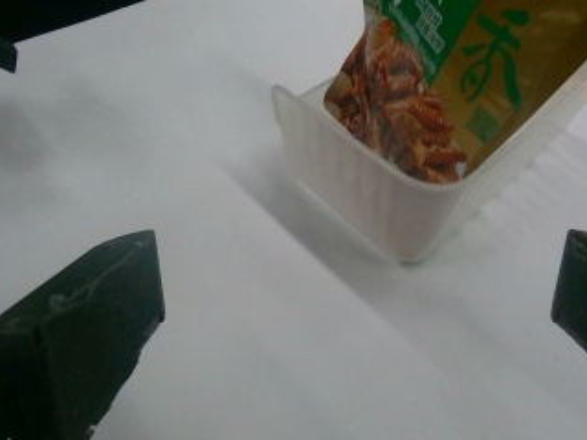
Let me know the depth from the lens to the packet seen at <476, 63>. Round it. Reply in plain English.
The photo places the packet seen at <476, 63> at a depth of 0.18 metres.
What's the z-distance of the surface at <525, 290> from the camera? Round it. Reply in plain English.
The photo places the surface at <525, 290> at a depth of 0.24 metres.
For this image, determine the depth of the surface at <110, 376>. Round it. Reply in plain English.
Relative to the camera, the surface at <110, 376> sits at a depth of 0.07 metres.
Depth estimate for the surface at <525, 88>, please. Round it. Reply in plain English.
From the viewpoint of this photo, the surface at <525, 88> is 0.16 metres away.
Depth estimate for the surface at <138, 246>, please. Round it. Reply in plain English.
The camera sees the surface at <138, 246> at a depth of 0.08 metres.
